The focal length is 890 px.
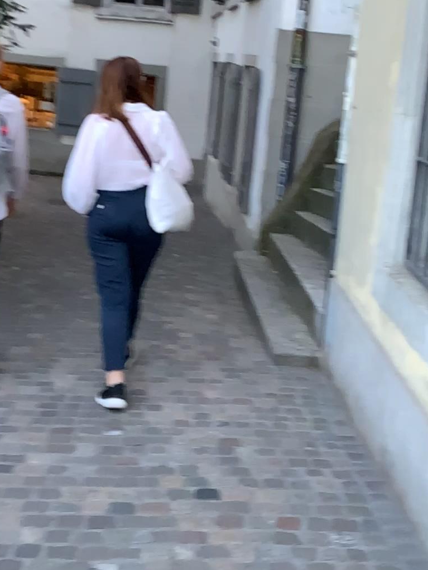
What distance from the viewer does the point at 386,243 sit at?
3858 millimetres

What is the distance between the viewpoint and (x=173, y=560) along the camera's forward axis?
289cm

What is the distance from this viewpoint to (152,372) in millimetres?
4738

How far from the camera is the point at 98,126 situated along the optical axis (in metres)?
4.15

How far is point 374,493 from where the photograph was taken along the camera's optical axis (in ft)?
11.2

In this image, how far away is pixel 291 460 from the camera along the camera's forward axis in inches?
146

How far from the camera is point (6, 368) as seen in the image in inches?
183

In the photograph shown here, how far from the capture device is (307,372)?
486 centimetres

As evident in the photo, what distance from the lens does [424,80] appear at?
3513 mm

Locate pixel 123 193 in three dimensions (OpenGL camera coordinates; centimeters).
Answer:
(-43, 43, -419)
